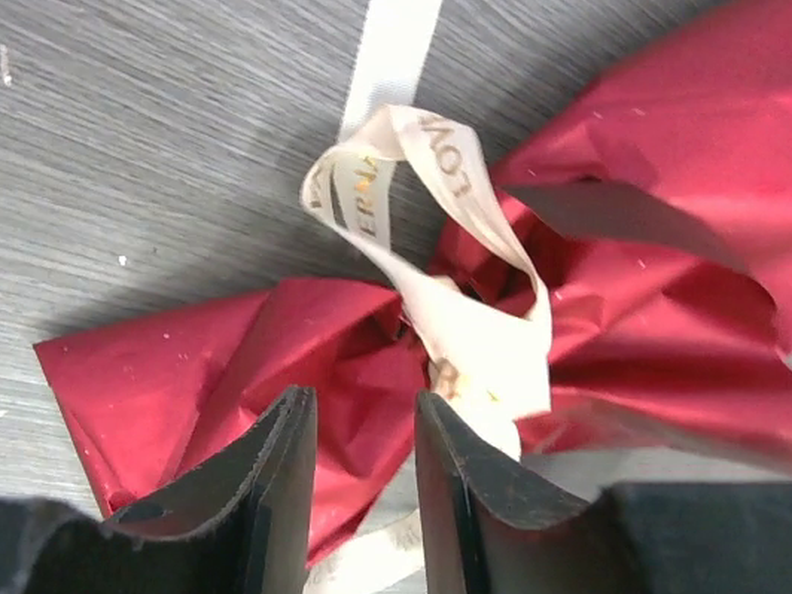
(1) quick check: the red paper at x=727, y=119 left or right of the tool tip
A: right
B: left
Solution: A
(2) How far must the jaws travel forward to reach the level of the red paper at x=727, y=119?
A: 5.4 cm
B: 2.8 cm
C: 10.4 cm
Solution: C
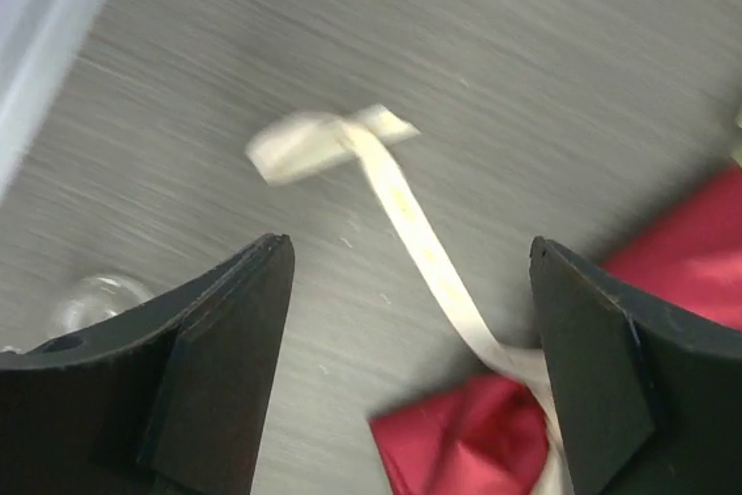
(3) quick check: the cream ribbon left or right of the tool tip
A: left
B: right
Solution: A
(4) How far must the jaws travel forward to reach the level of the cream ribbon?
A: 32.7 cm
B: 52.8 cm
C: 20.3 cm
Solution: C
